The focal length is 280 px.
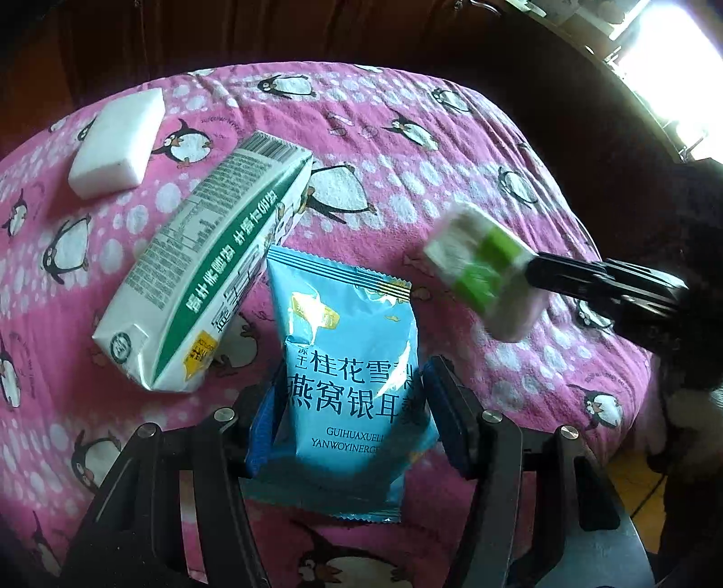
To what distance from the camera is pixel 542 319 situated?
0.607ft

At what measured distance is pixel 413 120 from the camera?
0.222m

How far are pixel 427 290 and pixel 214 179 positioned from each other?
0.428 ft

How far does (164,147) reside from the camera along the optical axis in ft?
0.487

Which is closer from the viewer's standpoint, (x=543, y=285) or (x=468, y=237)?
(x=543, y=285)

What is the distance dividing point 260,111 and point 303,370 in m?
0.202

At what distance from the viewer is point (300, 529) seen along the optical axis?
9.7 cm

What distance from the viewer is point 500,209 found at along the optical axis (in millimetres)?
213

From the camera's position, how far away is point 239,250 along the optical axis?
9.6 cm

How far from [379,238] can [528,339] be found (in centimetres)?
12.9

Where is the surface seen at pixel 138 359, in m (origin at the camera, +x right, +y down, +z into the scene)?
(-0.073, 0.021, 0.069)

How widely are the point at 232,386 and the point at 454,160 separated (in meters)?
0.241

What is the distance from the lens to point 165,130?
152 millimetres

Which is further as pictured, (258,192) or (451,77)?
(451,77)

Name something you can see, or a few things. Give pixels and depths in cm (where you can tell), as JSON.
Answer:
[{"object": "blue snack bag", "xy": [352, 384], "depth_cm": 9.9}, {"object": "white block", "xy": [117, 142]}, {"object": "green label", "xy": [483, 271], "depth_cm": 14.1}, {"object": "pink penguin tablecloth", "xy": [406, 158], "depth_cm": 20.1}]

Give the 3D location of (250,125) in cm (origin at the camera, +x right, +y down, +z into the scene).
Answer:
(-8.3, -13.1, 17.3)

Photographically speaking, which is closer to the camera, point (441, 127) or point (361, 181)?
point (361, 181)

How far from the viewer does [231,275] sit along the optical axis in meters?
0.096
